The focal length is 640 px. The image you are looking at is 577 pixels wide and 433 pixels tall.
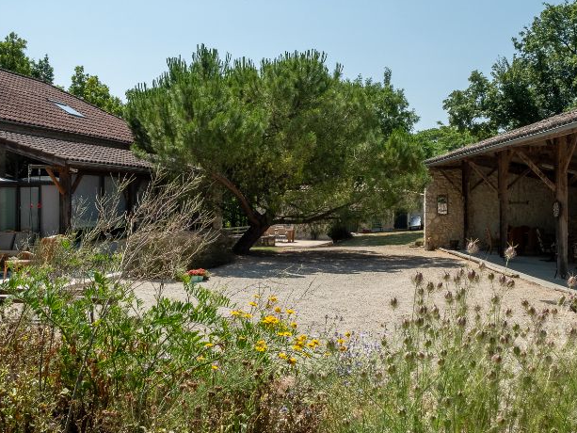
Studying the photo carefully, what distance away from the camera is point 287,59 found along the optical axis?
15.9 metres

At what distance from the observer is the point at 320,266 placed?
1534 cm

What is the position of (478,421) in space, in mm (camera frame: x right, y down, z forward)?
(844, 909, 2965)

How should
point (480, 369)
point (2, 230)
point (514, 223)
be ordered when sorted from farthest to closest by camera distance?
point (514, 223), point (2, 230), point (480, 369)

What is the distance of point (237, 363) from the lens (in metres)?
3.36

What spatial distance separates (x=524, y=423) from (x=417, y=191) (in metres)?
15.4

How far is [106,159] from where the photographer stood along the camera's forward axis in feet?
52.0

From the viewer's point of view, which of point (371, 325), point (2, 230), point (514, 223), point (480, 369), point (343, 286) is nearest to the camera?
point (480, 369)

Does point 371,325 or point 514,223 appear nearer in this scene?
point 371,325

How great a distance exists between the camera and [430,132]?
49.4 m

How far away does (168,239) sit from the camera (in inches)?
189

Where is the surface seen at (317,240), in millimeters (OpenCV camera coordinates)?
(1251, 1025, 28080)

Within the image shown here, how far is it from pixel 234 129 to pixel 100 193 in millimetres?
5710

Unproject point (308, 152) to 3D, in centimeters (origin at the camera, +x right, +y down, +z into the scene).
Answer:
(46, -153, 1518)

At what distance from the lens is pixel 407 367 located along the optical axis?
3.02m

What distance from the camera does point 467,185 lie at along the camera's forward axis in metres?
18.6

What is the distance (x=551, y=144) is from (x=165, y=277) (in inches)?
447

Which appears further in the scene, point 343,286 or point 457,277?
point 343,286

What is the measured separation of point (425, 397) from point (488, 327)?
1.67 ft

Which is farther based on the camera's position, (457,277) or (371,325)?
(371,325)

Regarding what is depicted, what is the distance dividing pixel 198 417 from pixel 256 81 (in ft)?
45.0

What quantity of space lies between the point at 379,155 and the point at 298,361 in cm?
1285

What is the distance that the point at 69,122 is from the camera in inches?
739
